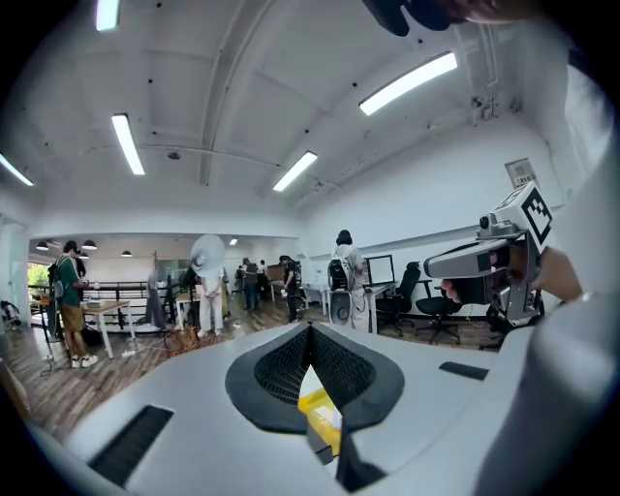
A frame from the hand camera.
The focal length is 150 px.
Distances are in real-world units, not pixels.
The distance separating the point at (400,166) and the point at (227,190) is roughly 3.97 meters.
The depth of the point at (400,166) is 2.24 meters.
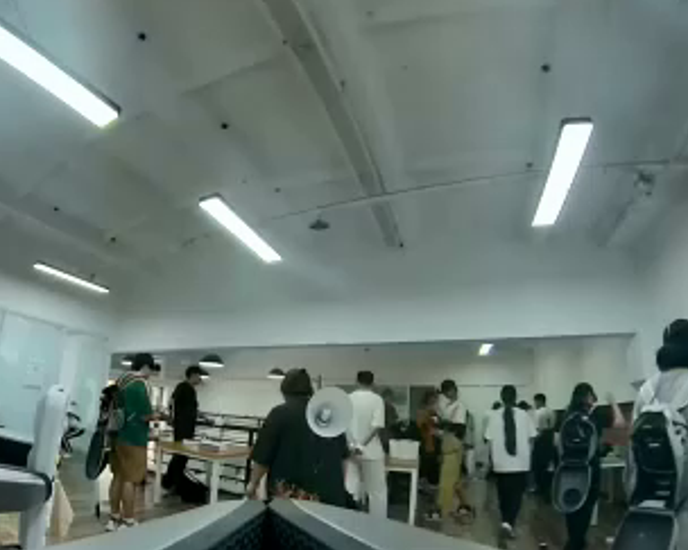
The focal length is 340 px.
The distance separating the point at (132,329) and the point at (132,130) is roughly 4.21 meters.
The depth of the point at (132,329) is 5.65 meters.
